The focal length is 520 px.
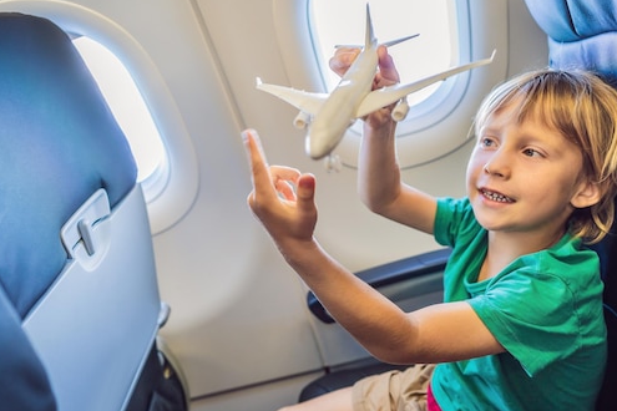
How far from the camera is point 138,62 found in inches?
52.6

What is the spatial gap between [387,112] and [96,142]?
22.5 inches

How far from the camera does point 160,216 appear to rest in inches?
64.6

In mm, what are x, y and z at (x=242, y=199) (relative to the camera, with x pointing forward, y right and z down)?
(1602, -206, -18)

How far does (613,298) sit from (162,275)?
1.34 meters

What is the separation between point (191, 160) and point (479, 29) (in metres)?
0.88

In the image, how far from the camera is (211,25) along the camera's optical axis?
129 centimetres

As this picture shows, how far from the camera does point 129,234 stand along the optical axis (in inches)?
44.3

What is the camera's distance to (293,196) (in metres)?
0.76

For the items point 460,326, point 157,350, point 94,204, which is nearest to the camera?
point 460,326

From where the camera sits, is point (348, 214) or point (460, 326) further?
point (348, 214)

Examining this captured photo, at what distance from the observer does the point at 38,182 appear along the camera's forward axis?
0.79m

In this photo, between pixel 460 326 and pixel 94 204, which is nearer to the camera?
pixel 460 326

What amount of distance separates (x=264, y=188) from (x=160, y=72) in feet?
2.79

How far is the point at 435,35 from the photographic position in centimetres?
152

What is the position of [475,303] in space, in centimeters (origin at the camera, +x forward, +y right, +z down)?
(82, 26, 15)

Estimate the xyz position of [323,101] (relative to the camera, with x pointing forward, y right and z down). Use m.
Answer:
(0.66, 0.02, -0.13)

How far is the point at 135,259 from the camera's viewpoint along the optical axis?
1.17m

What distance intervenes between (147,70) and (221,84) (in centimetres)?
19

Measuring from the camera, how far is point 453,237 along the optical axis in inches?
46.4

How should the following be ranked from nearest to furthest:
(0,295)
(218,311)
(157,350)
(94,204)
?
(0,295) < (94,204) < (157,350) < (218,311)

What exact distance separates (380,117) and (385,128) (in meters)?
0.03

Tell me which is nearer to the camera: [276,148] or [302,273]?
[302,273]
